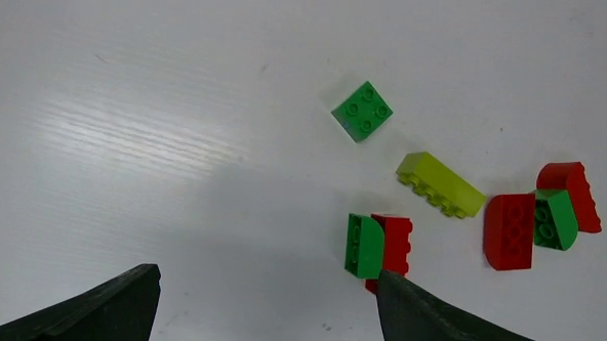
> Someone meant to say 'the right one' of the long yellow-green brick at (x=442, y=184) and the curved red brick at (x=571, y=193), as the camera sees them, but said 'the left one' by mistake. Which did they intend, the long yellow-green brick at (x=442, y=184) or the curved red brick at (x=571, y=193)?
The curved red brick
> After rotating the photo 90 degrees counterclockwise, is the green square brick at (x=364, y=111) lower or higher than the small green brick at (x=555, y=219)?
Lower
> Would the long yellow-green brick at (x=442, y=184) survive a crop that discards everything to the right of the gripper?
No
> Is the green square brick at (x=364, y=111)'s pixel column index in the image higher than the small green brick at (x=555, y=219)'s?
No
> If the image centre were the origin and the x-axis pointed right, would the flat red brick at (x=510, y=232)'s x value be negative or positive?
Positive
